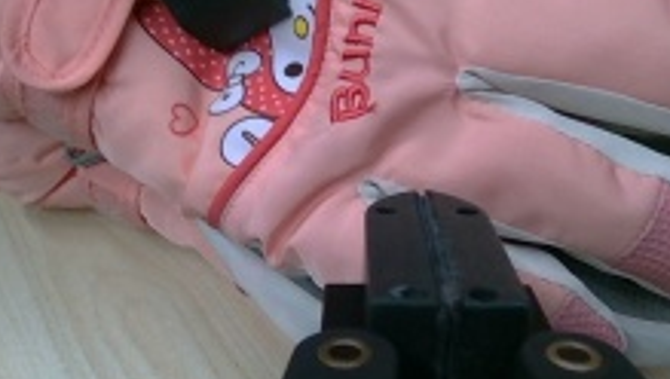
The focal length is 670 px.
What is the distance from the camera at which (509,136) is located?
0.100 metres

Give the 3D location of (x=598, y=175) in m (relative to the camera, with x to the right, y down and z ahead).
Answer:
(0.038, -0.002, 0.095)

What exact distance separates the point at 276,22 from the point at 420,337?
83mm

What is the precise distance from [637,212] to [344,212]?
0.055m

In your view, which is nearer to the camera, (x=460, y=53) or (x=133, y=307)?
(x=460, y=53)

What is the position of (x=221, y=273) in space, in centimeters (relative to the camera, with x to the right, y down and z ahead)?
(-3.1, 2.4, 18.7)

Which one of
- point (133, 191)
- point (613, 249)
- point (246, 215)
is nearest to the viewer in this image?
point (613, 249)

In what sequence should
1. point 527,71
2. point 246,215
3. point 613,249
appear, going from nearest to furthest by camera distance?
1. point 613,249
2. point 527,71
3. point 246,215

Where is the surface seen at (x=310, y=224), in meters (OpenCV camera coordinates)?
(-0.005, 0.007, 0.133)

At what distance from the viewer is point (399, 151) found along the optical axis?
0.417 ft

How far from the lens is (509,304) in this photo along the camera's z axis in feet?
0.235

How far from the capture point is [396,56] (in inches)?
4.88

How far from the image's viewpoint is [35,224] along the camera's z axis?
0.677ft

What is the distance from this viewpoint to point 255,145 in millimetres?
138

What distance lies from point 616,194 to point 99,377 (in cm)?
13.8

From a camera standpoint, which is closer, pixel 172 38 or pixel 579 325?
pixel 579 325

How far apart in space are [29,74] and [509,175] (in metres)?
0.111

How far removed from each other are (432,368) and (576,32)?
0.234ft

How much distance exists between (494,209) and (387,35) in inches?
1.62

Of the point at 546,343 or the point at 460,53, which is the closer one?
the point at 546,343

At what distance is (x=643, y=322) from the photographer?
108mm

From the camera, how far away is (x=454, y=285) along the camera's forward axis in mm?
75

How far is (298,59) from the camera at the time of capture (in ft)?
0.439
